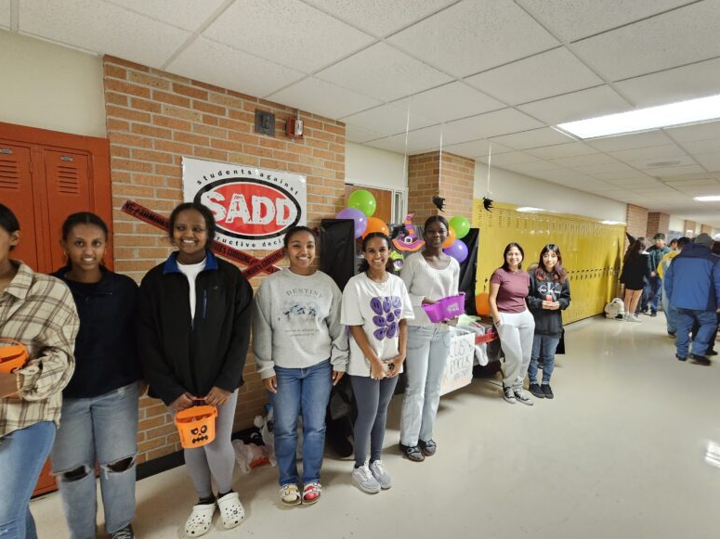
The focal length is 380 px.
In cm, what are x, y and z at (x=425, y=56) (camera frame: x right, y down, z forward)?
(39, -120, 221)

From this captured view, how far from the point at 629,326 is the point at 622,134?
4995 millimetres

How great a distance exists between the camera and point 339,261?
2.88m

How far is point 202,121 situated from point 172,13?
0.86 meters

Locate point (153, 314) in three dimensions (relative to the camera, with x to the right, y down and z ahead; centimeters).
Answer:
(-93, 21, 185)

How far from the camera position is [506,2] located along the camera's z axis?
1.67 meters

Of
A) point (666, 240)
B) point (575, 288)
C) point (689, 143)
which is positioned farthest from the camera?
point (666, 240)

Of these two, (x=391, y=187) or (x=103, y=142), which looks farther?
(x=391, y=187)

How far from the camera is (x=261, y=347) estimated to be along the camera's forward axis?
2081 mm

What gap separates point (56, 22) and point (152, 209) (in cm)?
96

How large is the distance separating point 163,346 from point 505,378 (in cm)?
300

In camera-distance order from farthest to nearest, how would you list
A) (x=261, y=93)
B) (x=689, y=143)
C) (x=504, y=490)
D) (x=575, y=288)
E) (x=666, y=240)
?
(x=666, y=240)
(x=575, y=288)
(x=689, y=143)
(x=261, y=93)
(x=504, y=490)

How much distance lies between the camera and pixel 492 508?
6.71 feet

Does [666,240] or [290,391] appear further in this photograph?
[666,240]

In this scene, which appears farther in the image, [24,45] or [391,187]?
[391,187]

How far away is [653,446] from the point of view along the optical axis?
2618mm

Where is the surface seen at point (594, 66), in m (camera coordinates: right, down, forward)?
(1.38, -1.19, 2.20)

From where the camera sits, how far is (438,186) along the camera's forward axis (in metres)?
4.38

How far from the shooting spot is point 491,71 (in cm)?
235

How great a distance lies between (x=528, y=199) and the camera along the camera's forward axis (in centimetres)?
574

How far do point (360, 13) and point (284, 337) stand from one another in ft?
5.26

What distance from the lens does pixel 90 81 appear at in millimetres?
2402

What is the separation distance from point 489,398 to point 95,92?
12.4ft
